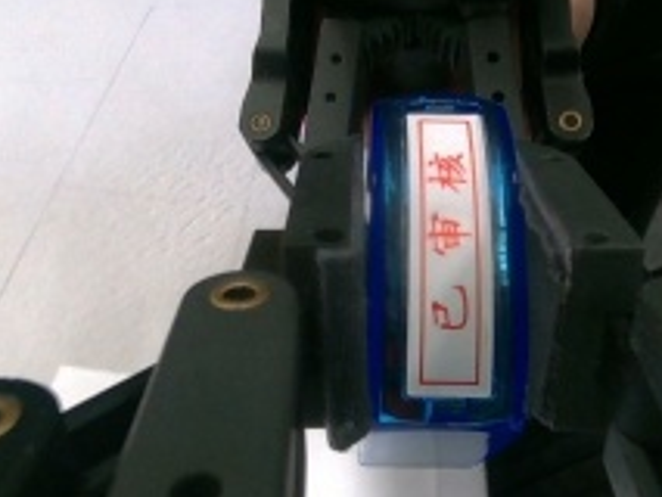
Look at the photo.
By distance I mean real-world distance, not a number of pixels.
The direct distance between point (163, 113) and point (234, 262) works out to 119 millimeters.
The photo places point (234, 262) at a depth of 313 millimeters.
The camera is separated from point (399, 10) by 165 millimeters.
